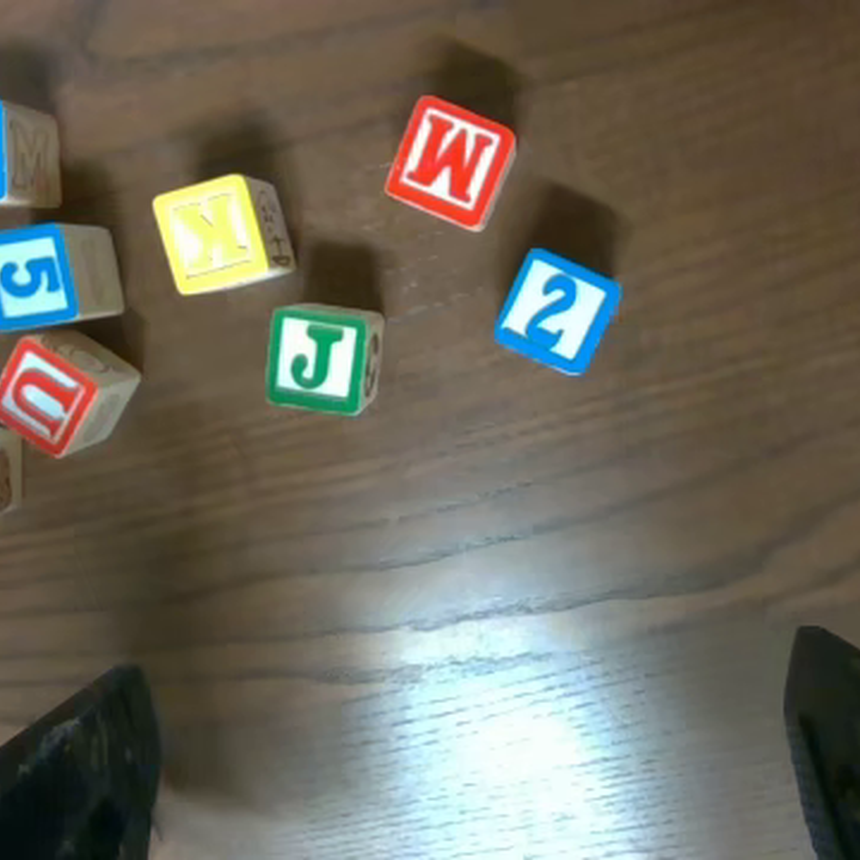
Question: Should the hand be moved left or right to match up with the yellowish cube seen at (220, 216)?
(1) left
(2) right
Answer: 1

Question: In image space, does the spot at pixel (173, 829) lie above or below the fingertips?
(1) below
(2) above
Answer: 1

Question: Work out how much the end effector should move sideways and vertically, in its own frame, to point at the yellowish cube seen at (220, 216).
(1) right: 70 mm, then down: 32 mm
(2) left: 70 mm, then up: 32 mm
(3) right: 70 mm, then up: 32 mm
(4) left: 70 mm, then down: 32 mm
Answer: 2

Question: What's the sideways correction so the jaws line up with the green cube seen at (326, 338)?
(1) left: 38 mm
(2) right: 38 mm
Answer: 1

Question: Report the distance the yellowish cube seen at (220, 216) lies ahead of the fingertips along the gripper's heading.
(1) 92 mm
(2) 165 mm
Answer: 2

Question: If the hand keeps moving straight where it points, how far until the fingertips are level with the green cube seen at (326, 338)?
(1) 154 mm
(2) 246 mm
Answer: 1

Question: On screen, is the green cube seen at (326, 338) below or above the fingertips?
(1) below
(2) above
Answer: 2

